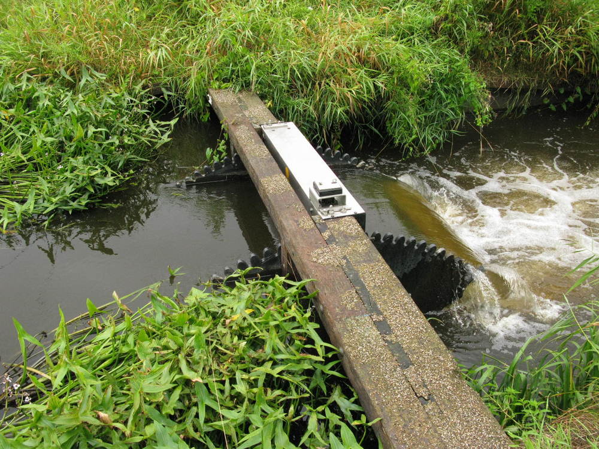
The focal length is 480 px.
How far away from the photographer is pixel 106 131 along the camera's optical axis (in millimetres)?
4426

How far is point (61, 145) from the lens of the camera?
14.3 feet

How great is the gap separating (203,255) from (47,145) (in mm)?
1821

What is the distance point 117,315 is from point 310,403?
1.43m

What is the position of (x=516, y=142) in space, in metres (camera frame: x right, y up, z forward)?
(2.59, 0.98, 5.71)

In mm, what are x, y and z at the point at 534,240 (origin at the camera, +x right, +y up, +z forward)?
(2076, -140, 4223)

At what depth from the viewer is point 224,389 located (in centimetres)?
206

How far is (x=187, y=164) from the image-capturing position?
4.70m

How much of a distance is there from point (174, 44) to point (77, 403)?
14.7 feet

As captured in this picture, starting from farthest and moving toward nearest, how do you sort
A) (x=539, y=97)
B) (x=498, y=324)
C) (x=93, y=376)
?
(x=539, y=97)
(x=498, y=324)
(x=93, y=376)

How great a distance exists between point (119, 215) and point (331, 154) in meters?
1.94

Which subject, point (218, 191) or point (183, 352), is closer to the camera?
point (183, 352)

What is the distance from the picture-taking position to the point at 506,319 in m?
3.45

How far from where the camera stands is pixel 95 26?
212 inches

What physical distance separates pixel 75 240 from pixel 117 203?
550mm

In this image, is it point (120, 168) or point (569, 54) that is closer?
point (120, 168)

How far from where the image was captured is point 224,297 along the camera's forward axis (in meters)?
2.53

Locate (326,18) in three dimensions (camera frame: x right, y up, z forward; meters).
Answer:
(0.31, 2.36, 5.48)

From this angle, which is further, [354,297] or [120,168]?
[120,168]

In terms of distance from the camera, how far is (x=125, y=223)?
3893mm

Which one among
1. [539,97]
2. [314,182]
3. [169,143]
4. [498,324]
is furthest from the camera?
[539,97]

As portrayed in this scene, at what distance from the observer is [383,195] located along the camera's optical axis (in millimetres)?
4160

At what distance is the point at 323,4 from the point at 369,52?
49.9 inches
